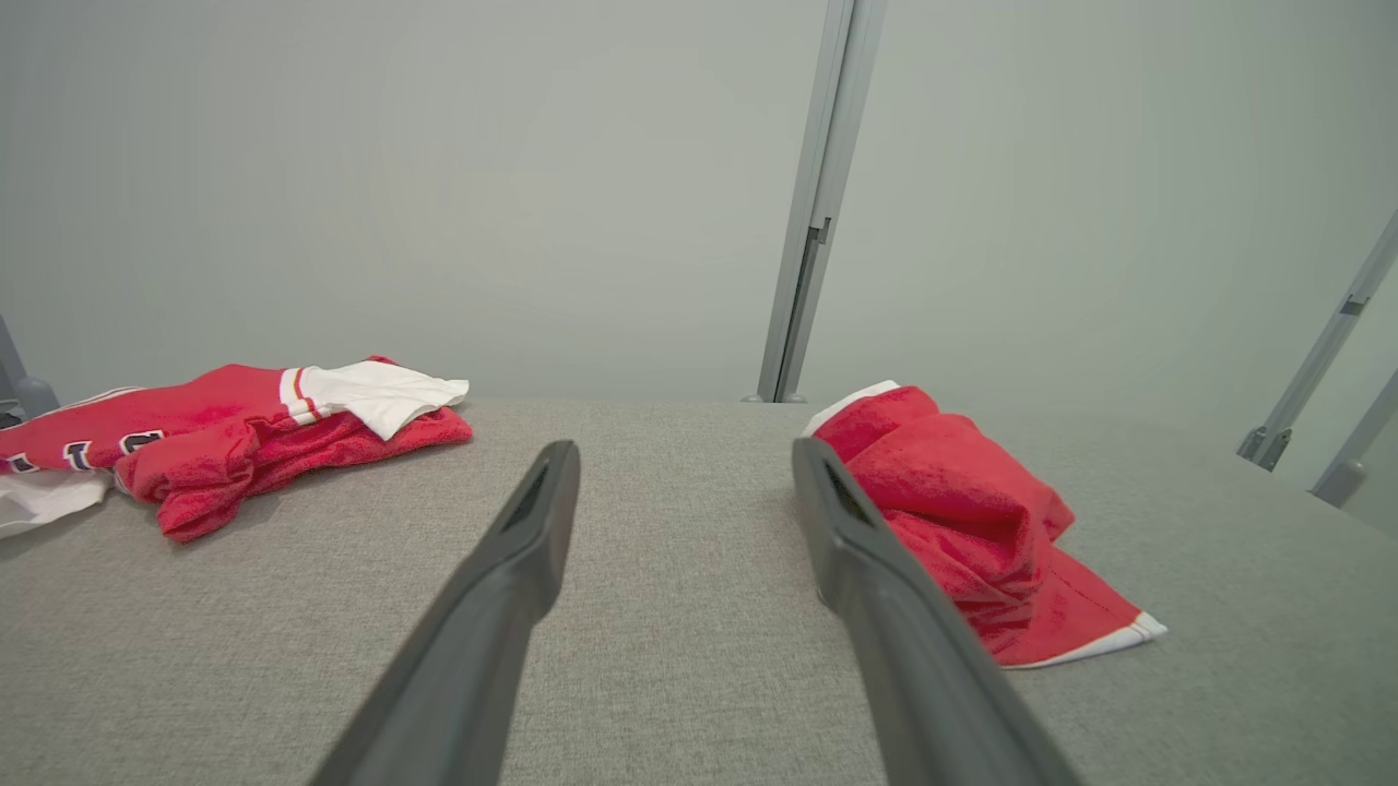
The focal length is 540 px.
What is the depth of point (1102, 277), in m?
0.809
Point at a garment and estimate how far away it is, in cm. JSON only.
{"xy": [978, 516], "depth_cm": 21.8}
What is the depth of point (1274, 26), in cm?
66.1
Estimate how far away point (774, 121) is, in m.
0.641
